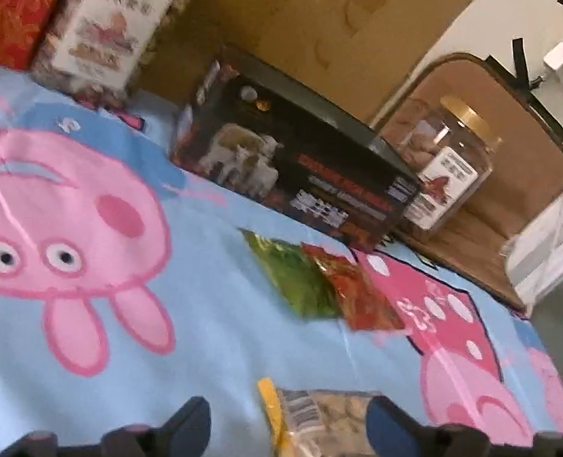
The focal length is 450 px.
Q: please estimate depth for point (168, 21)
Roughly is fine.
A: around 31 cm
Q: Is point (215, 13) nearer the camera than point (247, 442), or is it the reverse?
A: point (247, 442)
Q: How far into the scene is point (301, 36), counting from the camera? Roughly is fine.
A: around 48 cm
Q: Camera-to-point (99, 201) range? Roughly is fine.
A: around 24 cm
Q: how far away is point (113, 304) from the camera in this shot
Roughly is fine.
A: around 19 cm
Q: What's the distance to point (49, 292) from the camera position? Roughly is fine.
A: around 17 cm
Q: what's the real distance point (301, 36) to point (247, 442)
Roughly is fine.
A: around 43 cm
Q: What is the direct line distance between point (113, 304) and point (215, 13)? Roughly is fine.
A: around 36 cm
